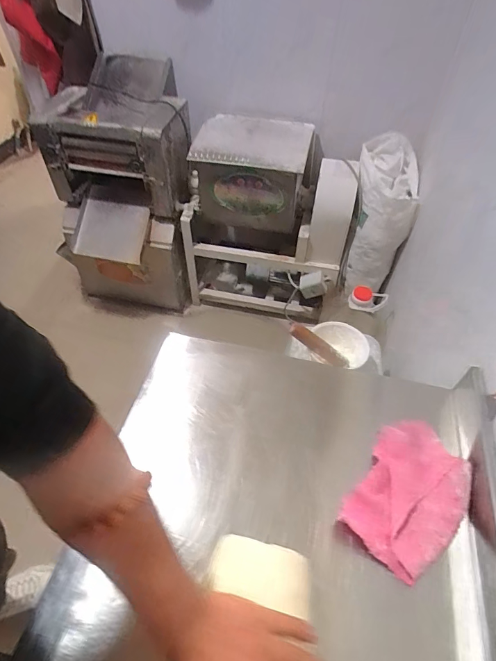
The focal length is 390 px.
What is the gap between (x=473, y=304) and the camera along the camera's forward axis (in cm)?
143.0

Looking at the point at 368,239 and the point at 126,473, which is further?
the point at 368,239

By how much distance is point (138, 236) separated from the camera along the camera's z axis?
1593 mm

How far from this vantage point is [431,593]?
53.6 centimetres

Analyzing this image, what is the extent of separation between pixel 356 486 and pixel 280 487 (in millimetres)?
122

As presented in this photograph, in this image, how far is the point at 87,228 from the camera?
1.623 meters

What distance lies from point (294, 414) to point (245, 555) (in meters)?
0.275

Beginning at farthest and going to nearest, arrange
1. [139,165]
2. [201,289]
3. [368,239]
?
1. [201,289]
2. [368,239]
3. [139,165]

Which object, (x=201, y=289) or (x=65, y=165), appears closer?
(x=65, y=165)

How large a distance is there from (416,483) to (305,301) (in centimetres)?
128.7

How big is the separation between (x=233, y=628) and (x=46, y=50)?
187.2cm

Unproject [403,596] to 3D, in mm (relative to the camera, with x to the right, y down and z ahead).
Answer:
(217, 370, 537)

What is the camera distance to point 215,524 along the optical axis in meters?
0.597

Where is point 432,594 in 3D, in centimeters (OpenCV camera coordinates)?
(25.5, 36.6, 53.5)

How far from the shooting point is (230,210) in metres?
1.572

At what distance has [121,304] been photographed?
6.423ft

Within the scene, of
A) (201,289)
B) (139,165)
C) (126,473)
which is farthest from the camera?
(201,289)

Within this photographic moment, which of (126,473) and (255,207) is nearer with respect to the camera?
(126,473)

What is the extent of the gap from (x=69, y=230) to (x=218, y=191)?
27.18 inches

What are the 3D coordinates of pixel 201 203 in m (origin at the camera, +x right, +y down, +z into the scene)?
(-0.191, -0.517, 1.576)

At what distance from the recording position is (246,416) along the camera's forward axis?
71.0cm

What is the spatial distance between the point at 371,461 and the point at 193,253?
1.301 meters

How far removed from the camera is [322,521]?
594mm
